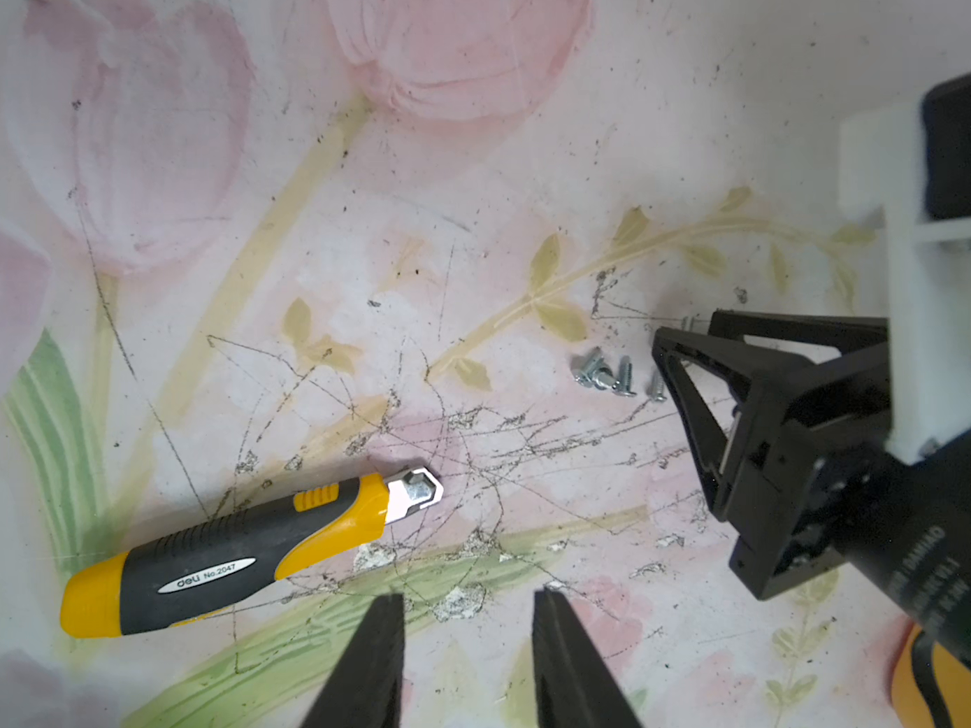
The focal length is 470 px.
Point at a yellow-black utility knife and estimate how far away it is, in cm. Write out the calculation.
Position in the image: (205, 567)
Edges: (235, 513), (263, 587)
Size in pixels = √((263 - 235)² + (587 - 513)²) = 79 px
Real size ≈ 3.2 cm
Depth = focal length · real size / size in pixels = 470 · 3.2 / 79 = 19.0 cm
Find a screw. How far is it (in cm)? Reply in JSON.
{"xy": [624, 369], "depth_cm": 23.6}
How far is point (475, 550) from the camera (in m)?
0.240
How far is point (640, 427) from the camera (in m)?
0.246
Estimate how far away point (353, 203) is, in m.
0.202
